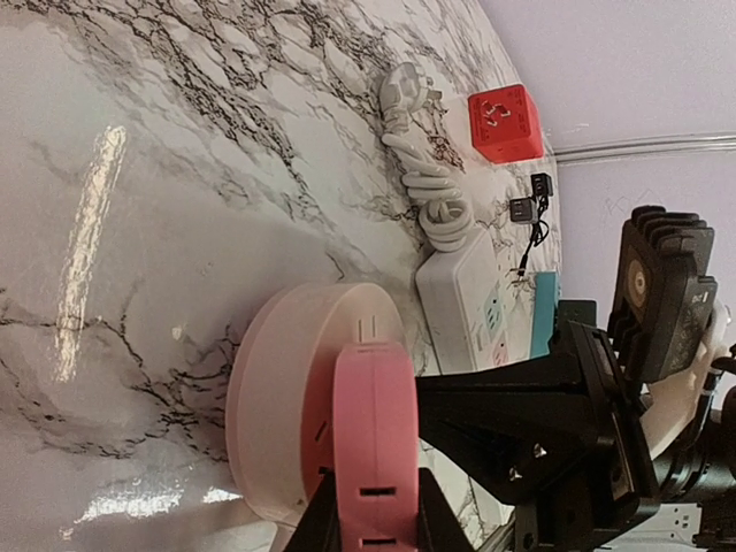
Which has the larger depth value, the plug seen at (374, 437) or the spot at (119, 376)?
spot at (119, 376)
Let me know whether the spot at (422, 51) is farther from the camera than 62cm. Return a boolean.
false
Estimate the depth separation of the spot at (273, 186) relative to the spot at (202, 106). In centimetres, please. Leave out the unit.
2.9
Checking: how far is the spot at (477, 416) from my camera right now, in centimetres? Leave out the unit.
13.8
